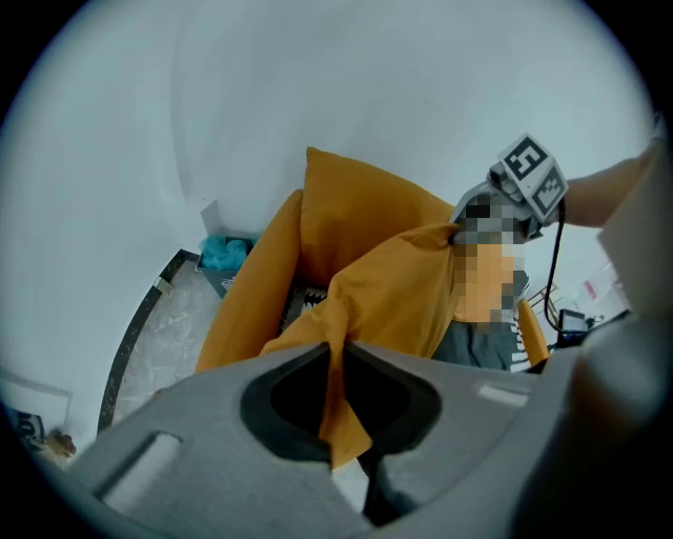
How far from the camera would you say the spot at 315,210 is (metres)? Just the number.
0.366
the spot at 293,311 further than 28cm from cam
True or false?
true
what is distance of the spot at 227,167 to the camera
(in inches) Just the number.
18.6
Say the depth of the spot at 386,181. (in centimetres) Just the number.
35.6
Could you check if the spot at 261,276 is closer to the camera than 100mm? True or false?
false
